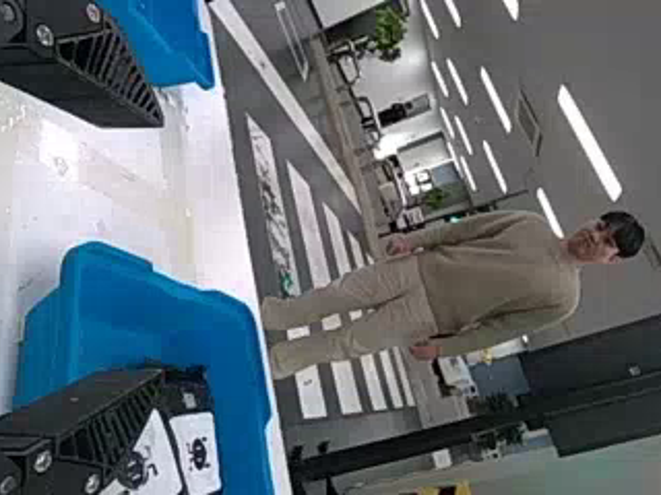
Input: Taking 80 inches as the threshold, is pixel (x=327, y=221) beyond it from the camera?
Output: yes
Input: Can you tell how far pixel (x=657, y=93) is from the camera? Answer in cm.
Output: 304 centimeters
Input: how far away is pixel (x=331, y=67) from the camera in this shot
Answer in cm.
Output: 711 centimeters
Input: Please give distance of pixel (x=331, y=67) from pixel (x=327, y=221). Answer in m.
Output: 3.53 meters
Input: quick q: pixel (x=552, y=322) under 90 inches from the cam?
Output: yes
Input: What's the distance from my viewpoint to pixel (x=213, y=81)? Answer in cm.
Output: 60 centimeters
